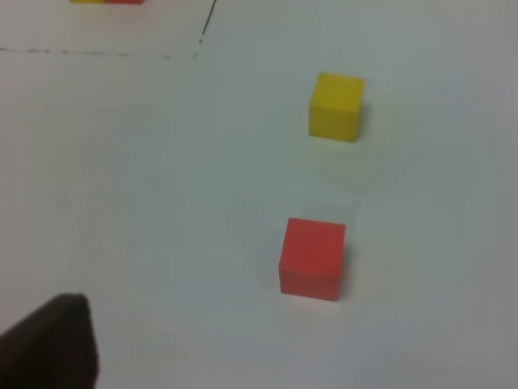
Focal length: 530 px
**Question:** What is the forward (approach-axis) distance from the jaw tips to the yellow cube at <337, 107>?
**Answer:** 32.9 cm

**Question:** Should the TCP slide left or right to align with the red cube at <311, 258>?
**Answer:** right

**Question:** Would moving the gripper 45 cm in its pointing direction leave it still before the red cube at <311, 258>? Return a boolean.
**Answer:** false

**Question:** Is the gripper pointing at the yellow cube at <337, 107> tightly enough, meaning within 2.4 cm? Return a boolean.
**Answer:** false

